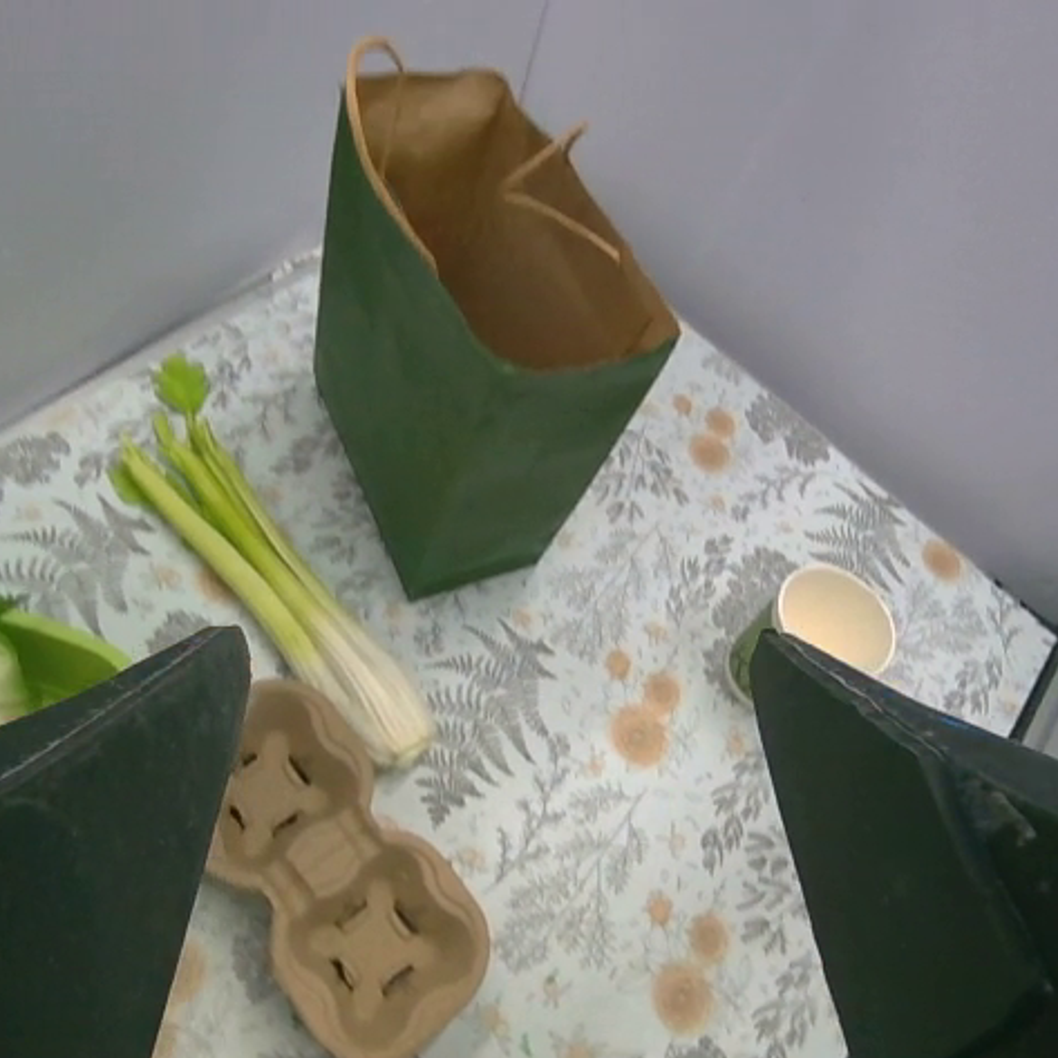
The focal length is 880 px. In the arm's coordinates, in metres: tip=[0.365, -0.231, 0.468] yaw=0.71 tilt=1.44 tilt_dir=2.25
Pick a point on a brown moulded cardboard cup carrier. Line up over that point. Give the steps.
Brown moulded cardboard cup carrier: pixel (379, 949)
Going straight down, the gripper lands at: (311, 953)
Offset right in the picture ≈ 0.039 m
Offset up in the picture ≈ 0.006 m
Picture right, in the arm's axes = (cos(yaw), sin(yaw)) = (cos(0.71), sin(0.71)) = (0.758, 0.652)
Picture up, in the arm's axes = (-sin(yaw), cos(yaw)) = (-0.652, 0.758)
Move = offset right × picture right + offset up × picture up = 0.039 × (0.758, 0.652) + 0.006 × (-0.652, 0.758) = (0.026, 0.030) m
Target = tip + move = (0.365, -0.231) + (0.026, 0.030) = (0.391, -0.201) m
Length of the move = √(0.026² + 0.030²) = 0.040 m
Lined up before moving (within 0.02 m)? 0.040 ≥ 0.02, so no
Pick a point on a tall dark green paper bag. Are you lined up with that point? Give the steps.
Tall dark green paper bag: pixel (484, 401)
Going straight down, the gripper lands at: (311, 953)
Offset right in the picture ≈ 0.041 m
Offset up in the picture ≈ 0.231 m
Picture right, in the arm's axes = (cos(yaw), sin(yaw)) = (cos(0.71), sin(0.71)) = (0.758, 0.652)
Picture up, in the arm's axes = (-sin(yaw), cos(yaw)) = (-0.652, 0.758)
Move = offset right × picture right + offset up × picture up = 0.041 × (0.758, 0.652) + 0.231 × (-0.652, 0.758) = (-0.120, 0.202) m
Target = tip + move = (0.365, -0.231) + (-0.120, 0.202) = (0.245, -0.029) m
Length of the move = √((-0.120)² + 0.202²) = 0.235 m
Lined up (within 0.02 m)? 0.235 ≥ 0.02, so no
